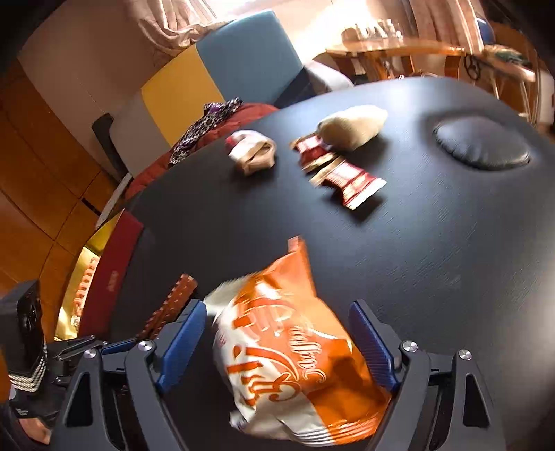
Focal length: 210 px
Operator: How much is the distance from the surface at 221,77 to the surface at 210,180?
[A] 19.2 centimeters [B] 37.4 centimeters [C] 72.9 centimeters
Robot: [C]
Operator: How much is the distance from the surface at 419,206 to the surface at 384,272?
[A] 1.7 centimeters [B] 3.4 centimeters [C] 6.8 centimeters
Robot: [C]
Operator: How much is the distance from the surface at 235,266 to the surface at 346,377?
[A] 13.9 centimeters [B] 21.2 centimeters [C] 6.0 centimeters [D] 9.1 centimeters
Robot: [A]
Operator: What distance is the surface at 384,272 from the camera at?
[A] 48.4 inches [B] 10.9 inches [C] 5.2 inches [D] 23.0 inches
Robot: [C]
